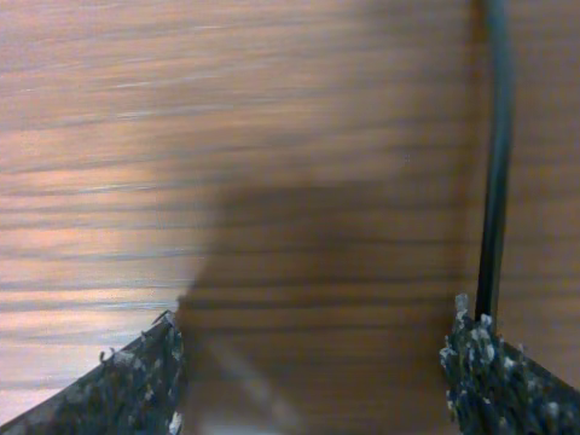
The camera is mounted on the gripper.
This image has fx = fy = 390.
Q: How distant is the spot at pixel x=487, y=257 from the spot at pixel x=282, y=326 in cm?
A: 5.7 cm
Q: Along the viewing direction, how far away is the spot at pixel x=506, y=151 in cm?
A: 10.2 cm
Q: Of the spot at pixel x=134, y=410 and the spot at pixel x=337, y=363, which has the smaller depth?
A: the spot at pixel x=134, y=410
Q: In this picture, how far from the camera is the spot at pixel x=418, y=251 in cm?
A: 10.2 cm
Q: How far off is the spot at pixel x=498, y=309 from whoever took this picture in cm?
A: 9.9 cm
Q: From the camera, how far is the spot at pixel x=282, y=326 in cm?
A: 10.2 cm
